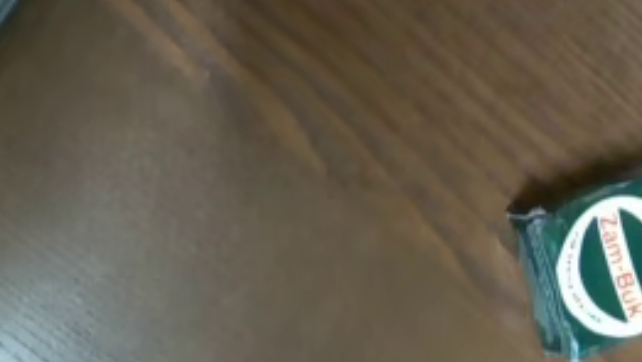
Nearer to camera: the spot at (60,124), or the spot at (606,94)?
a) the spot at (606,94)
b) the spot at (60,124)
Answer:
b) the spot at (60,124)
Estimate the camera's range to the spot at (198,109).
a) 31.5cm
b) 66.2cm
Answer:
a) 31.5cm
Based on this photo, what's the distance between the spot at (463,289) and the spot at (352,107)?
a) 8.9cm
b) 17.7cm
c) 35.3cm
Answer:
a) 8.9cm
Tell me the distance from the viewpoint to the spot at (65,326).
a) 54.5cm
b) 30.1cm
c) 16.6cm
Answer:
b) 30.1cm
The spot at (60,124) is how far from the spot at (65,326)?
a) 14.3cm
b) 7.8cm
Answer:
b) 7.8cm
Give an estimate of the distance between the spot at (198,109) and the spot at (190,232).
a) 1.1cm
b) 4.8cm
c) 2.3cm
Answer:
b) 4.8cm
